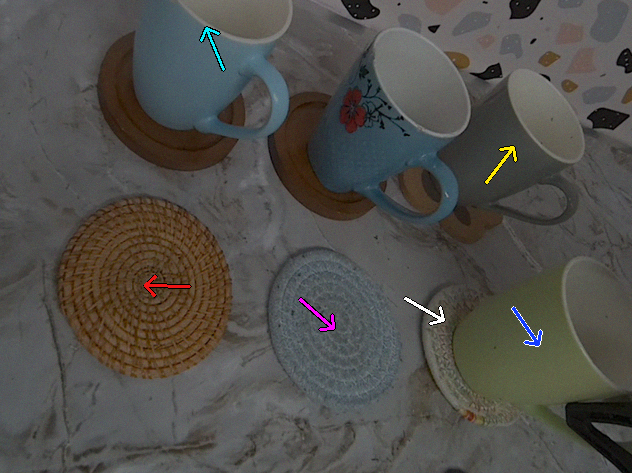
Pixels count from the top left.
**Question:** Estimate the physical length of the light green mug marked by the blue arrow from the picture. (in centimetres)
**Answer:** 11.2

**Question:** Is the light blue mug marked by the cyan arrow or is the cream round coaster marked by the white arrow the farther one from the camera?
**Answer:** cream round coaster

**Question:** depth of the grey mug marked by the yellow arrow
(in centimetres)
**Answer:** 38.7

